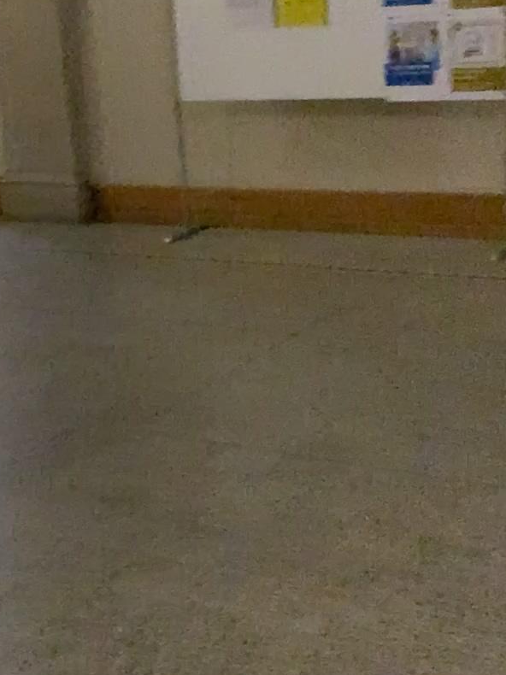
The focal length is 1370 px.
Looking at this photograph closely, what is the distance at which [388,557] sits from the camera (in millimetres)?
3506

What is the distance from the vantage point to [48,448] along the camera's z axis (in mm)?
4395

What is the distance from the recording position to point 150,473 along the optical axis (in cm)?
414

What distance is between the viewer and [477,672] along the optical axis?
116 inches
